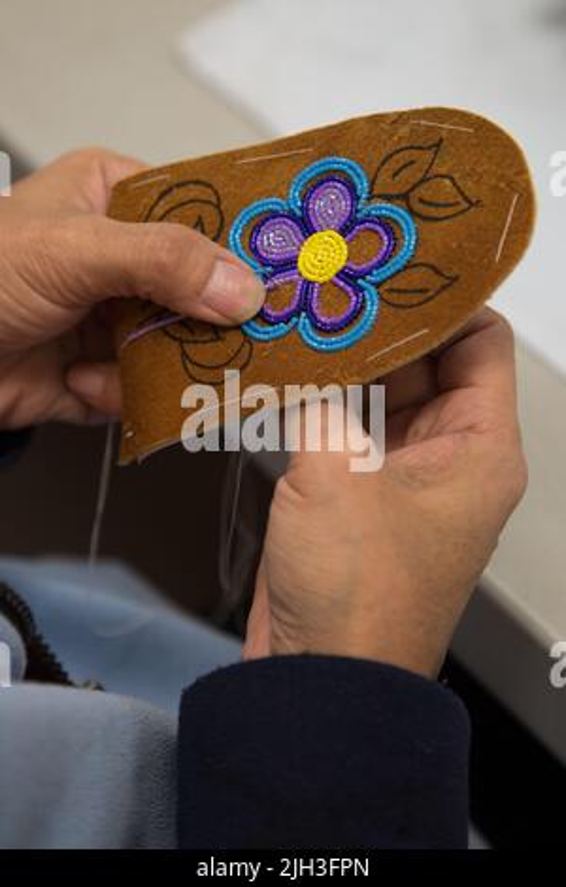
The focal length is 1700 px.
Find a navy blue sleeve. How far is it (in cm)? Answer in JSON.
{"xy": [323, 759], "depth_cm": 58.4}
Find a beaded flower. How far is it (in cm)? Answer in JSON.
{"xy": [323, 255], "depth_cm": 64.4}
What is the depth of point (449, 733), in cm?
59.6
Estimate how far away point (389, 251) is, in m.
0.631
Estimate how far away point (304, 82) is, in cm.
82.5
